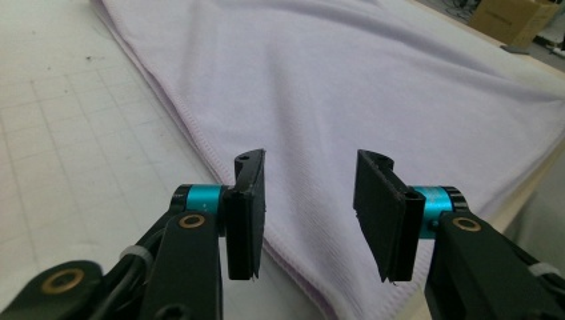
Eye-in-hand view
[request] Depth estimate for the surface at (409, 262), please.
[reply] About 7.5 cm.
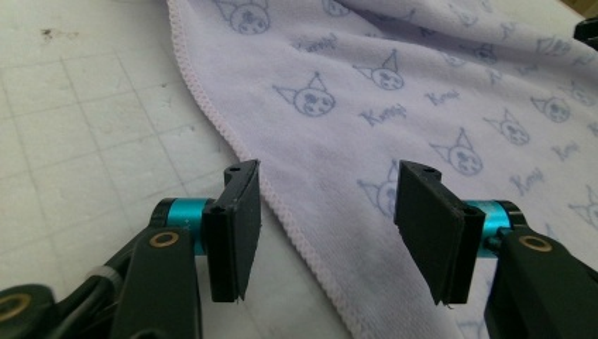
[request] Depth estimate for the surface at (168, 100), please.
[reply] About 12.6 cm.
